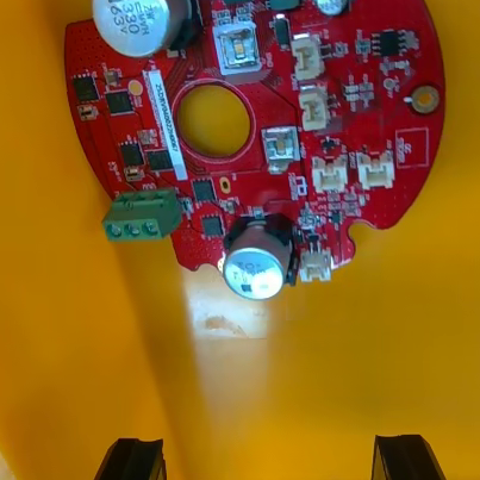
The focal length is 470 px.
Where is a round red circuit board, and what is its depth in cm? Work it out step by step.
Location: (255, 89)
Edges: (75, 128), (439, 48)
Size in pixels = √((439 - 75)² + (128 - 48)²) = 373 px
Real size ≈ 9.1 cm
Distance from the camera = focal length × real size / size in pixels = 470 × 9.1 / 373 = 11.5 cm
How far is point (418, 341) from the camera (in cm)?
15.8
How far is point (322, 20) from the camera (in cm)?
10.0
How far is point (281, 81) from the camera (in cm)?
10.8
